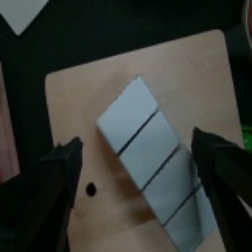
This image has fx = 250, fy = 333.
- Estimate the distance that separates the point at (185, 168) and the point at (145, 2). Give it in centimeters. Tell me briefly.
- About 20.9 cm, straight-line.
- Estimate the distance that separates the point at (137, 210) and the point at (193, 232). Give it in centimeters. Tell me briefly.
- About 4.9 cm, straight-line.
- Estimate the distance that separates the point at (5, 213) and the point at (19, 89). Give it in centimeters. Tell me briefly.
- About 24.9 cm, straight-line.
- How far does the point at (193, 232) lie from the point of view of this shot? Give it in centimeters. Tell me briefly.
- About 16.8 cm from the camera.
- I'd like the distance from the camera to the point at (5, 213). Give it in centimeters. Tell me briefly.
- I'd estimate 7.6 cm.
